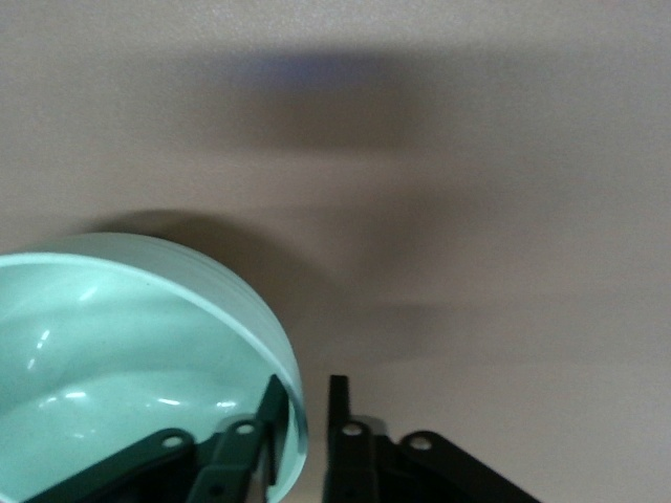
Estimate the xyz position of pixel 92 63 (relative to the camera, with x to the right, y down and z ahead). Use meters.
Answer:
(-0.083, -0.064, 0.135)

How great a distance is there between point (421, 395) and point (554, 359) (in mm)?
64

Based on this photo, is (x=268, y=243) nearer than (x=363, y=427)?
No

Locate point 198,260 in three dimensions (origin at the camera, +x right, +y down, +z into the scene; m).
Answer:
(-0.046, 0.002, 0.134)

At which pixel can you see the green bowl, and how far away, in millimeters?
(126,368), 174 millimeters

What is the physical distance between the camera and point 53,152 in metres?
0.149

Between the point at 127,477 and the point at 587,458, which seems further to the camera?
the point at 587,458

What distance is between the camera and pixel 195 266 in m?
0.126

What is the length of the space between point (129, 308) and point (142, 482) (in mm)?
86

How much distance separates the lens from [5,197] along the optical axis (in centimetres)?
15.7

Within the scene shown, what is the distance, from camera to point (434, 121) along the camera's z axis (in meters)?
0.142

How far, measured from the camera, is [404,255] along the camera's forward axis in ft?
0.542

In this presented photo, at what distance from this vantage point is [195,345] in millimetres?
174

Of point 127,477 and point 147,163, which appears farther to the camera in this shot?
point 147,163

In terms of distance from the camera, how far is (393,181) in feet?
0.498

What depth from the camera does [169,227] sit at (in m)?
0.162

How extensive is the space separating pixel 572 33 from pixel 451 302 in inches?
4.18

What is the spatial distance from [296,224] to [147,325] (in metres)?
0.076
